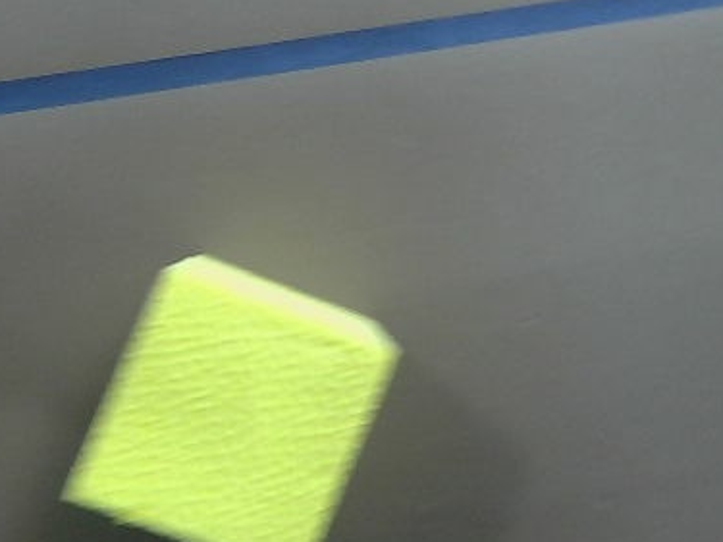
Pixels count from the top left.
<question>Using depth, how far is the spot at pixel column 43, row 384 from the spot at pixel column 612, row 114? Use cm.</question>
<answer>Roughly 20.0 cm.</answer>
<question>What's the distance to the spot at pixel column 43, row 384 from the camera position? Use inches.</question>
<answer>It's 11.0 in away.</answer>
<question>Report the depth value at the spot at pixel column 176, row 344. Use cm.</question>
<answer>Approximately 22.2 cm.</answer>
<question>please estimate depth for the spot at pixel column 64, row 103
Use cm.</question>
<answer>It's roughly 27.5 cm from the lens.</answer>
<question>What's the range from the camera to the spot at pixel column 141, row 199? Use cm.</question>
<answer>Depth: 27.9 cm.</answer>
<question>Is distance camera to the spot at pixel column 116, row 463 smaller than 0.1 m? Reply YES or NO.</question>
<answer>NO</answer>
